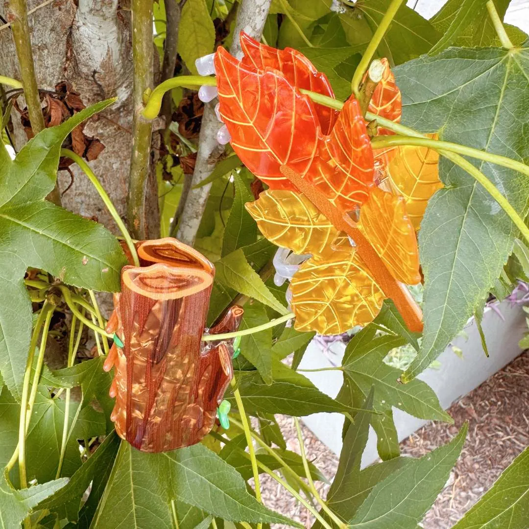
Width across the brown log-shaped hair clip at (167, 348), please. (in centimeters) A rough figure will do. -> That'd be about 4 centimeters.
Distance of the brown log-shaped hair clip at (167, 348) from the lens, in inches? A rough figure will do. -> Depth: 11 inches.
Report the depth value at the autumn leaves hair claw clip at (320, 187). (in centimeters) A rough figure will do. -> I'd estimate 25 centimeters.
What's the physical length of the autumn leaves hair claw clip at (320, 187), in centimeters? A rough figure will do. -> Roughly 10 centimeters.
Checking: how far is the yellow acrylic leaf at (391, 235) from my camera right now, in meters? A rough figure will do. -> Maybe 0.24 meters.
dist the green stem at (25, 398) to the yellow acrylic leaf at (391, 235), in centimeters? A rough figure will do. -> approx 14 centimeters
